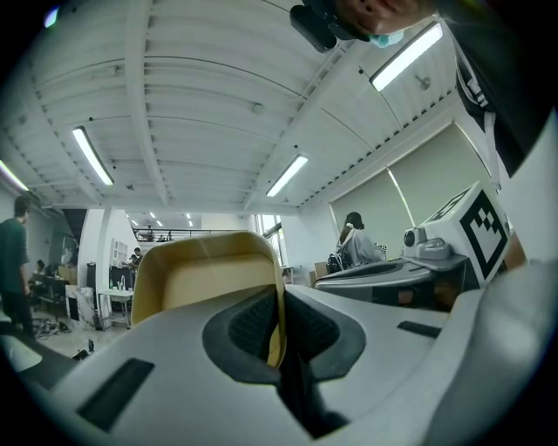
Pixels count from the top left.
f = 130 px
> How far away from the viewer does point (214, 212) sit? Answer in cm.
The depth is 340.8 centimetres.
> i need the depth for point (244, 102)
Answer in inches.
About 51.2 inches from the camera.
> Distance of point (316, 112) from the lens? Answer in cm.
Somewhere near 157.2 centimetres.
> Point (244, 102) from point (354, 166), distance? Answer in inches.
Best guess: 112.6 inches.
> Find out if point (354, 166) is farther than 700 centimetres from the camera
No.
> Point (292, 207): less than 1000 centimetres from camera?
Yes.
